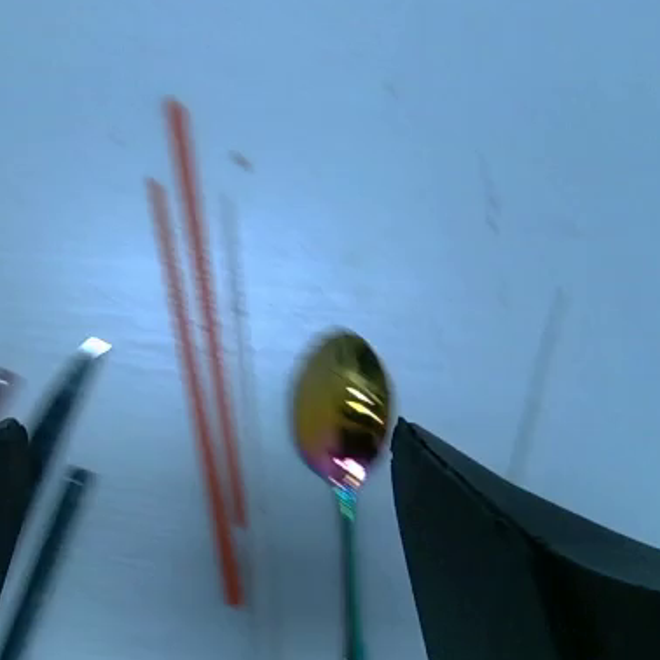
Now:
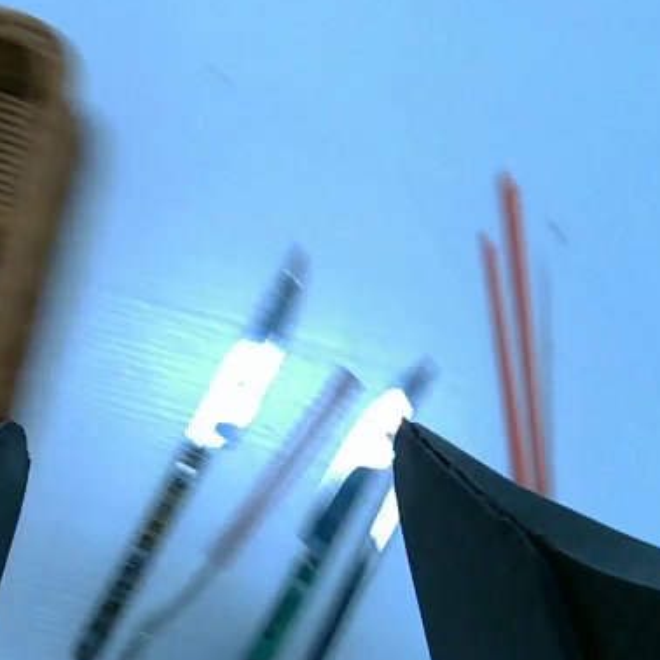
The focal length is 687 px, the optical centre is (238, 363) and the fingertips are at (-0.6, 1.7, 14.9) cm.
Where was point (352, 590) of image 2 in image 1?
[33, 589]
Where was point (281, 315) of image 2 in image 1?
out of view
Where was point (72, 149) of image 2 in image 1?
out of view
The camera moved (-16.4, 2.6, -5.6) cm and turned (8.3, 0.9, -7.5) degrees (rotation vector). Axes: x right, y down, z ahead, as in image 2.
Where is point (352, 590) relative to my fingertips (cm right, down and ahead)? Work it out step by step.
Same point in image 1: (33, 589)
Lens distortion: small
With the camera's turn undone = (33, 589) rotated by (-8.3, -0.9, 7.5) degrees = (-28, 675)
Parallax in x = -28 - 352 = -380 px
Pixels from centre = -28 - 238 = -266 px
Depth = (focal length * move right - pixels from centre * move ahead) / parallax = (687 * (-16.4) - (-266) * (-5.6)) / (-380) = (-11266.8 - 1489.6) / (-380) = -12756.4 / (-380) = 33.6 cm
Right of the camera = (x - centre x) * depth / focal length = (352 - 238) * 33.6 / 687 = 5.6 cm
Down from the camera = (y - centre y) * depth / focal length = (590 - 363) * 33.6 / 687 = 11.1 cm
Offset = (right, down, depth) - fingertips = (5.6, 11.1, 33.6) - (-0.6, 1.7, 14.9) = (6.2, 9.4, 18.7) cm
If I closed now, would that point be between the fingertips? no
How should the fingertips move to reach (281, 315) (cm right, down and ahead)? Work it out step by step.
Same point in image 1: out of view, so can't triangulate
Depth by eye ~ 35.3 cm
Right of the camera = (x - centre x) * depth / focal length = (281 - 238) * 35.3 / 687 = 2.2 cm
Down from the camera = (y - centre y) * depth / focal length = (315 - 363) * 35.3 / 687 = -2.5 cm
Offset = (right, down, depth) - fingertips = (2.2, -2.5, 35.3) - (-0.6, 1.7, 14.9) = (2.8, -4.2, 20.4) cm
If I closed now, would that point be between the fingertips? no
